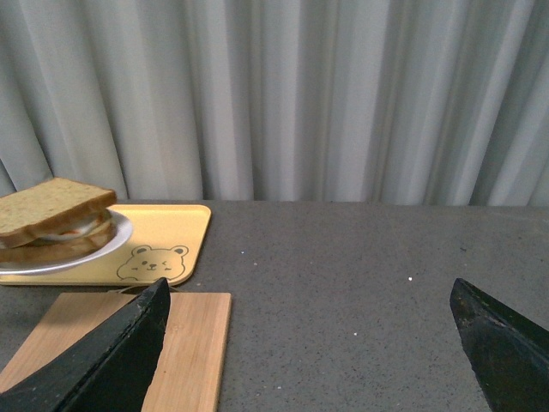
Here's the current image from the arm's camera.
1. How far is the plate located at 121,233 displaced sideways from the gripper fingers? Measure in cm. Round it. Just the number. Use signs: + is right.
-20
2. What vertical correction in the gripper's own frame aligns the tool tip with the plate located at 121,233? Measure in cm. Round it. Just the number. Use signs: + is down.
17
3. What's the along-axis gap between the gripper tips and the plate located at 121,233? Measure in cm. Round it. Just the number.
28
